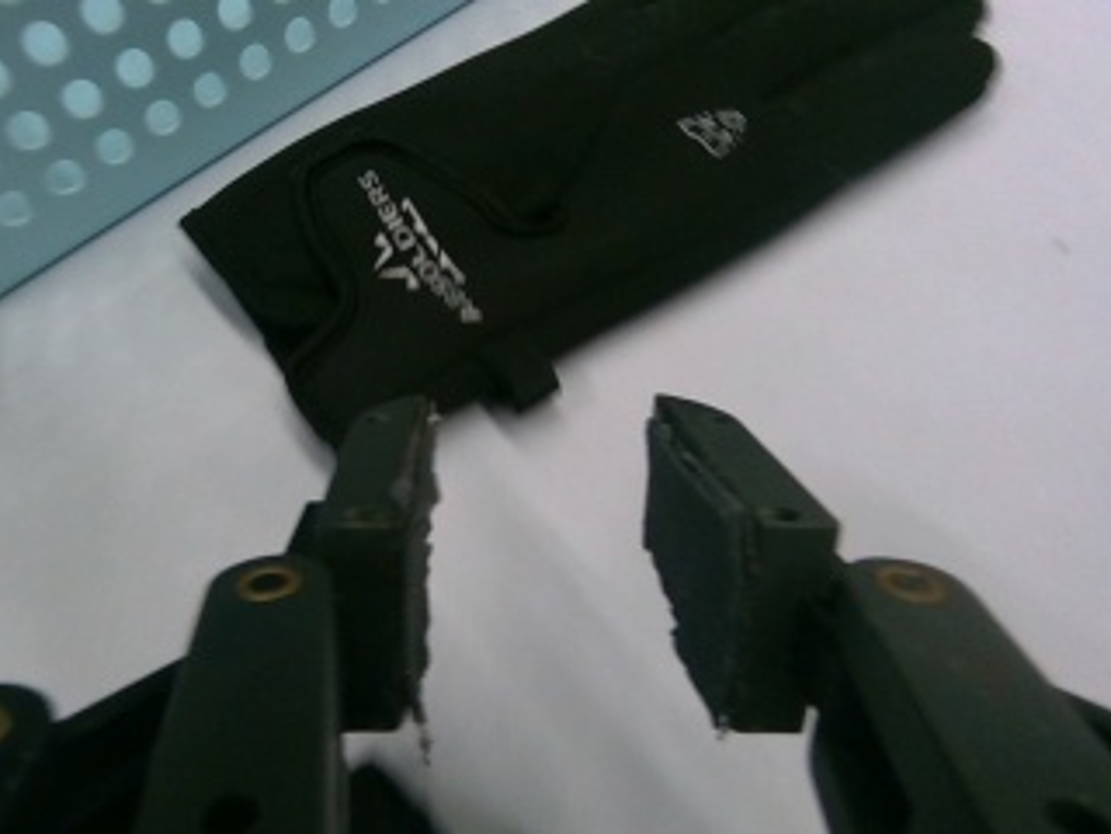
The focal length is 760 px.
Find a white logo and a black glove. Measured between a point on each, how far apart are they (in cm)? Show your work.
White logo: pixel (411, 262), depth ≈ 17.4 cm
Black glove: pixel (487, 217), depth ≈ 18.0 cm
Offset across the image ≈ 2.1 cm
Depth offset = 18.0 - 17.4 = 0.6 cm
Distance = sqrt(offset across the image^2 + depth offset^2) = sqrt(2.1^2 + 0.6^2) = 2.2 cm
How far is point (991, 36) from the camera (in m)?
0.204
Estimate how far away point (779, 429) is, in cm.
16.0
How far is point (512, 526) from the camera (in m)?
0.157
